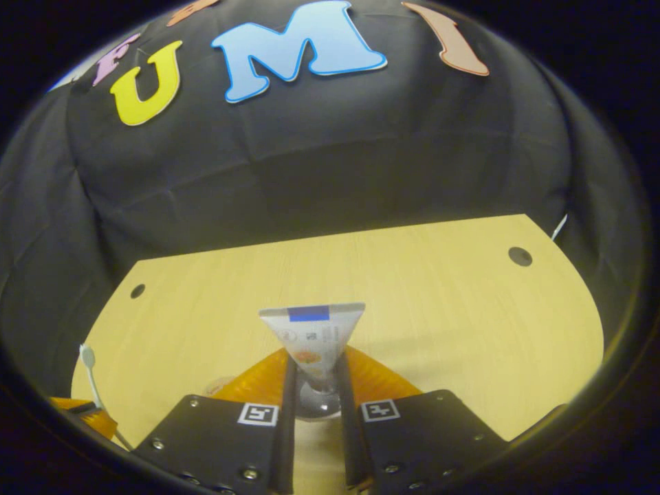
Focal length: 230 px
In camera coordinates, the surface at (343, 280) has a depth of 0.356 m.
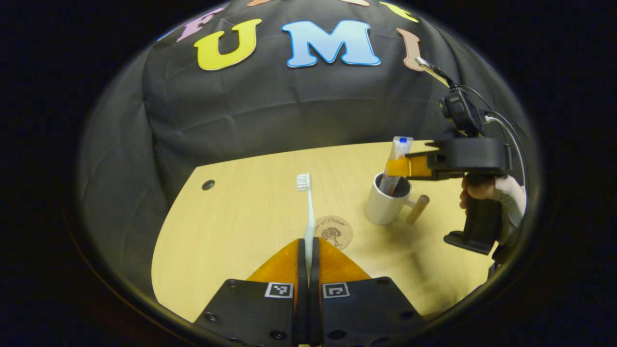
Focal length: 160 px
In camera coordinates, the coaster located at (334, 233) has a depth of 0.300 m.
